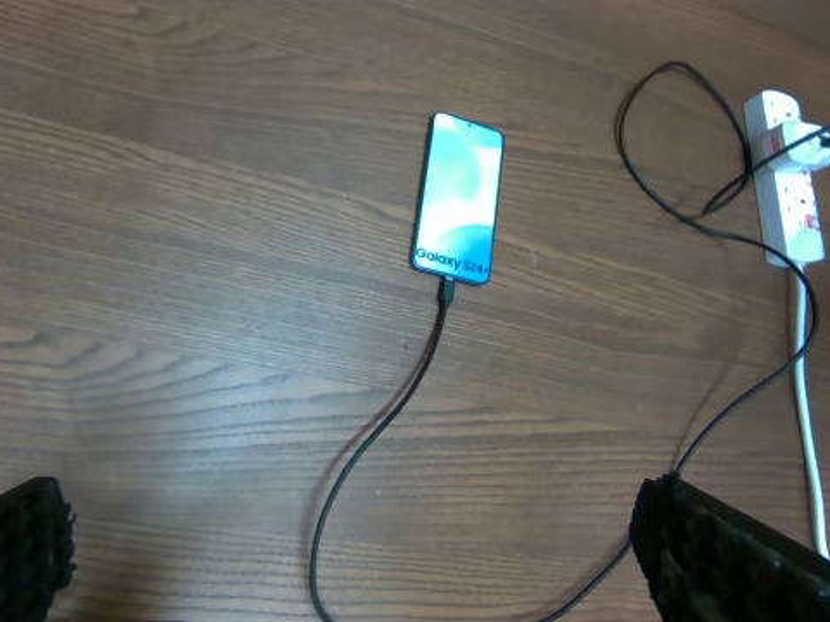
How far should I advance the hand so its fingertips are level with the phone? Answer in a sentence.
Counting only the direction the gripper points, the phone is ahead of the jaw tips by 41.1 cm.

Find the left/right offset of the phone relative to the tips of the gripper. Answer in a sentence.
The lateral move that lines the hand up with the phone is 9.9 cm to the right.

